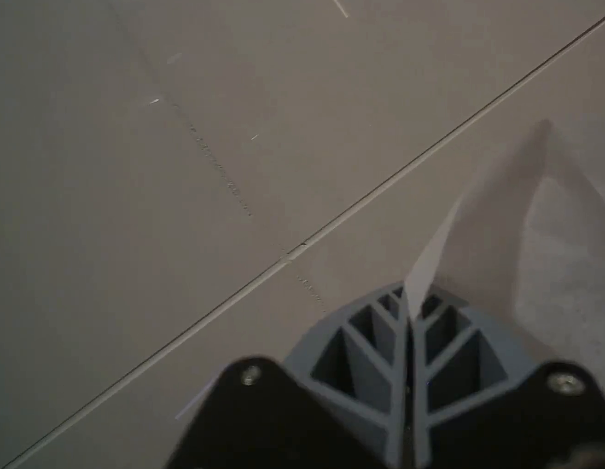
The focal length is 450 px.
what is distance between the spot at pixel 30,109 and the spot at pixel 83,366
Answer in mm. roughly 142 millimeters
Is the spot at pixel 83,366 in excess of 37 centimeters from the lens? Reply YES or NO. NO
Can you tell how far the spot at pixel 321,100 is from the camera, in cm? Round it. Somewhere near 26 centimeters.
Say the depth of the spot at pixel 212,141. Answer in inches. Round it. About 10 inches.
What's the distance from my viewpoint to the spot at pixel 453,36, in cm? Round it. The depth is 26 centimeters.
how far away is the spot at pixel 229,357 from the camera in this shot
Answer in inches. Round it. 10 inches, roughly.
